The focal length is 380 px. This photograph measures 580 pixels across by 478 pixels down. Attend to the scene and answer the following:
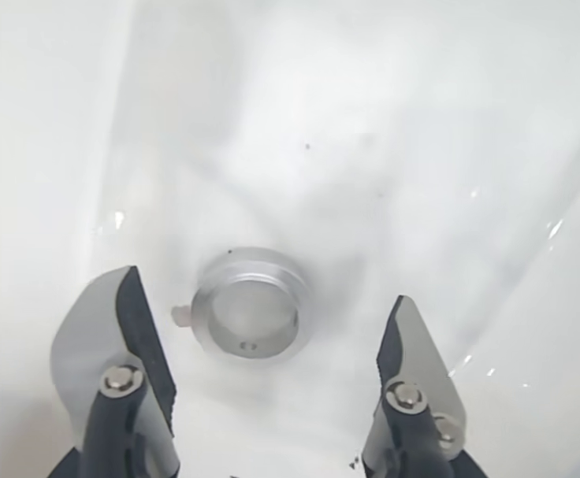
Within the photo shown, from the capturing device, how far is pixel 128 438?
7.1 centimetres

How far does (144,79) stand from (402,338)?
0.12 m

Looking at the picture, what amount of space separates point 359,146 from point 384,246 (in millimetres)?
41

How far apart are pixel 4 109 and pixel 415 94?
143mm

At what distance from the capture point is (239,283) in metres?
0.15

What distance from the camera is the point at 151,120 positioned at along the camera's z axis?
13.4 centimetres

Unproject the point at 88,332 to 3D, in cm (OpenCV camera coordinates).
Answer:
(-5.5, 2.5, 9.5)

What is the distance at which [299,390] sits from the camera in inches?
7.03

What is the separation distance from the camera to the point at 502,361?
0.595 feet

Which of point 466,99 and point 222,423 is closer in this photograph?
point 466,99

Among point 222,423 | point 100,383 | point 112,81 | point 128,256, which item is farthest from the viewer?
point 222,423

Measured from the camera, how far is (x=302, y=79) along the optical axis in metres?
0.14

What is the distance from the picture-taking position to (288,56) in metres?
0.13

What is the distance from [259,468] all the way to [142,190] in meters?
0.16

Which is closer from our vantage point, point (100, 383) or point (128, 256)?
point (100, 383)

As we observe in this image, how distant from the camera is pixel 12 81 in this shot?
0.412 ft

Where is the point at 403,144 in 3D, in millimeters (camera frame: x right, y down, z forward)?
(40, -33, 145)

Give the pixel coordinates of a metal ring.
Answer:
(247, 344)
